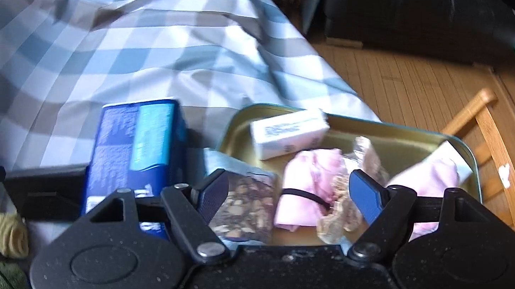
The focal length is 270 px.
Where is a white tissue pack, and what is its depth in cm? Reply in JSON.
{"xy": [289, 131], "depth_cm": 26.2}
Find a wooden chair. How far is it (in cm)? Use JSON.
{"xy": [494, 132], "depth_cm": 25.6}
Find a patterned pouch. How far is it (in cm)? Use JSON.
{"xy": [245, 205], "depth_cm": 22.1}
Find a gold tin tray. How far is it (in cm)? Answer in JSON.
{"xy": [469, 156], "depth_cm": 26.9}
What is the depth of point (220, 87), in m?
0.352
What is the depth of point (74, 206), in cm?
19.8
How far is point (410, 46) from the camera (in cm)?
102.1
